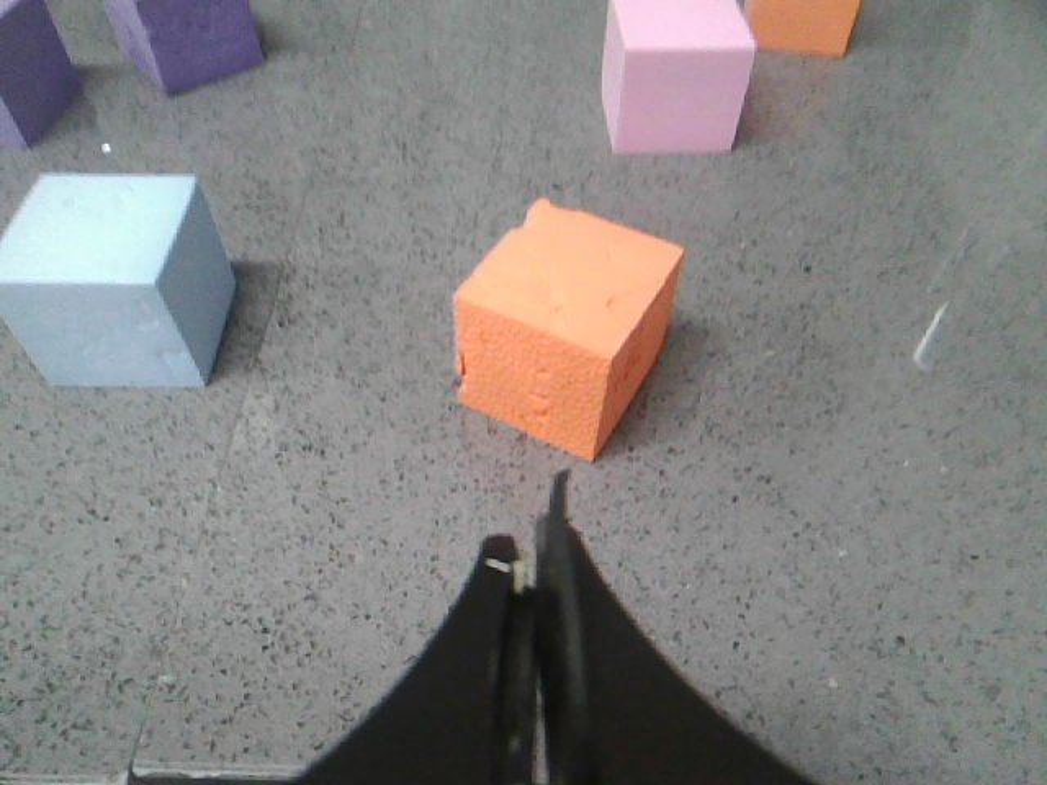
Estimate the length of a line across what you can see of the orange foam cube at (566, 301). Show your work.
Physical span ≈ 8.4 cm
Endpoints: (510, 426), (604, 219)
Span in pixels = √((604 - 510)² + (426 - 219)²) = 227 px
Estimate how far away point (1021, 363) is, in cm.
33.1
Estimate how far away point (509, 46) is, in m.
0.487
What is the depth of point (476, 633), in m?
0.086
